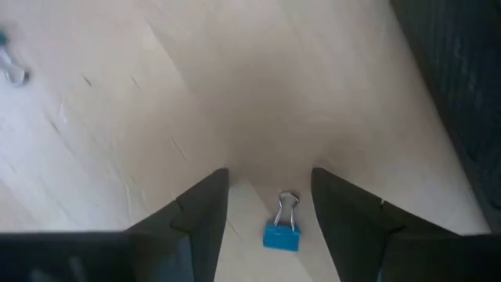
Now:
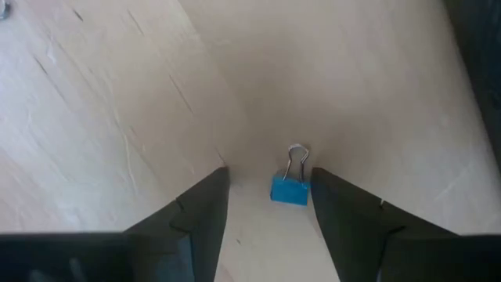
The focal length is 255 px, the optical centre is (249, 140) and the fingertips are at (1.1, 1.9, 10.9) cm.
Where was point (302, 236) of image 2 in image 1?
[294, 277]
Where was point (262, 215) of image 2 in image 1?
[255, 259]
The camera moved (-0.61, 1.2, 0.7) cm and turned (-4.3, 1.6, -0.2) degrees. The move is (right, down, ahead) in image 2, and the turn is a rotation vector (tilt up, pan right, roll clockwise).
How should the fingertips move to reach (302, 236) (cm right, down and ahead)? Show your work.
In image 1: (294, 277)
Lens distortion: small
With the camera's turn undone = (294, 277) rotated by (4.3, -1.6, 0.2) degrees = (285, 253)
Parallax in x = 285 - 302 = -17 px
Pixels from centre = 285 - 249 = 36 px
Depth = (focal length * move right - pixels from centre * move ahead) / parallax = (255 * (-0.61) - 36 * 0.7) / (-17) = (-155.55 - 25.2) / (-17) = -180.75 / (-17) = 10.6 cm
Right of the camera = (x - centre x) * depth / focal length = (302 - 249) * 10.6 / 255 = 2.2 cm
Down from the camera = (y - centre y) * depth / focal length = (236 - 140) * 10.6 / 255 = 4.0 cm
Offset = (right, down, depth) - fingertips = (2.2, 4.0, 10.6) - (1.1, 1.9, 10.9) = (1.1, 2.1, -0.3) cm
Between the fingers? no
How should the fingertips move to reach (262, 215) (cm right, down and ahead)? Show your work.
In image 1: (255, 259)
Lens distortion: small
With the camera's turn undone = (255, 259) rotated by (4.3, -1.6, 0.2) degrees = (247, 236)
Parallax in y = 236 - 215 = 21 px
Pixels from centre = 236 - 140 = 96 px
Depth = (focal length * move down - pixels from centre * move ahead) / parallax = (255 * 1.2 - 96 * 0.7) / 21 = (306 - 67.2) / 21 = 238.8 / 21 = 11.4 cm
Right of the camera = (x - centre x) * depth / focal length = (262 - 249) * 11.4 / 255 = 0.6 cm
Down from the camera = (y - centre y) * depth / focal length = (215 - 140) * 11.4 / 255 = 3.4 cm
Offset = (right, down, depth) - fingertips = (0.6, 3.4, 11.4) - (1.1, 1.9, 10.9) = (-0.5, 1.5, 0.5) cm
Between the fingers? maybe
